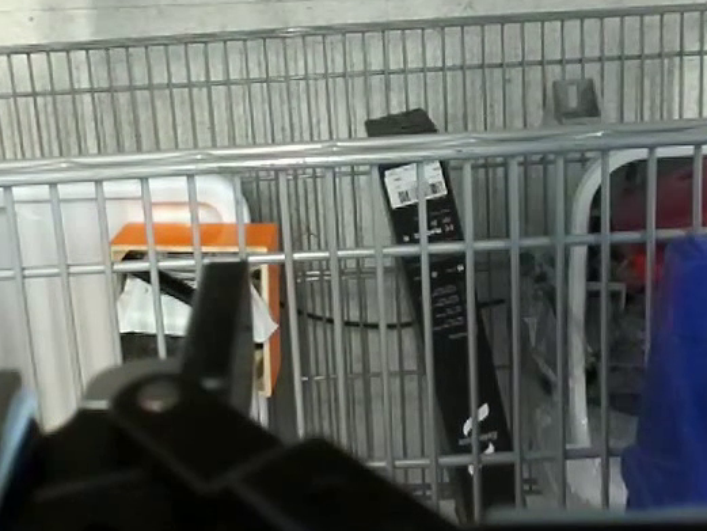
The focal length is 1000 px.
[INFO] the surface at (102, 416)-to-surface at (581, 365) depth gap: 81.6 cm
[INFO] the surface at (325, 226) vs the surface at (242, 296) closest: The surface at (242, 296)
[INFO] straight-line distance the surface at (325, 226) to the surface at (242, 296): 99.0 cm
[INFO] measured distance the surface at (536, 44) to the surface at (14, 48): 59.5 cm
